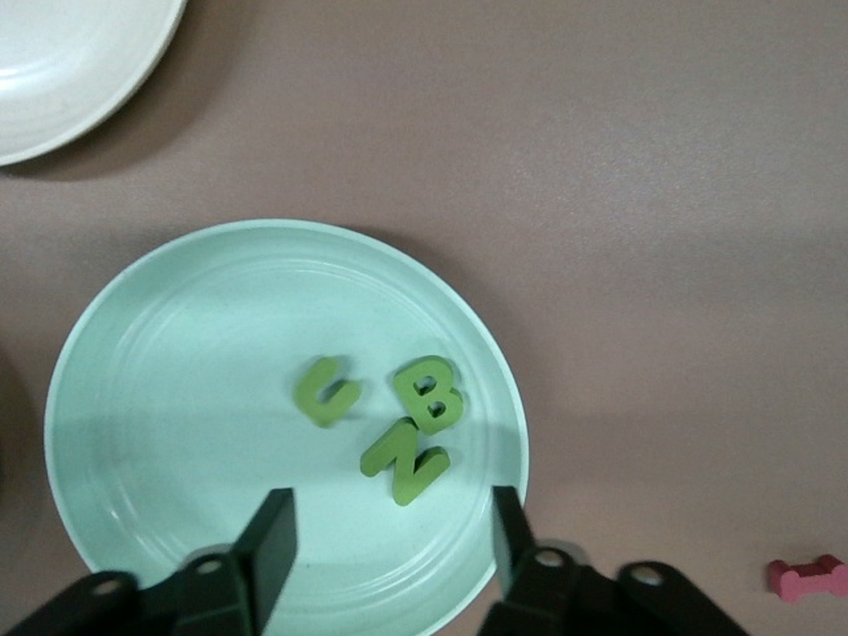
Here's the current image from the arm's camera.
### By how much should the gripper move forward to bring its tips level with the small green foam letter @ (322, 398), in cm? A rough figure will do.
about 7 cm

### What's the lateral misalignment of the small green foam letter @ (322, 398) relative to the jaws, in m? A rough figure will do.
left by 0.04 m

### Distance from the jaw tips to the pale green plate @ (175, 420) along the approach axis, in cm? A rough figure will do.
about 7 cm

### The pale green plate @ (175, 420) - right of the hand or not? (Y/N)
N

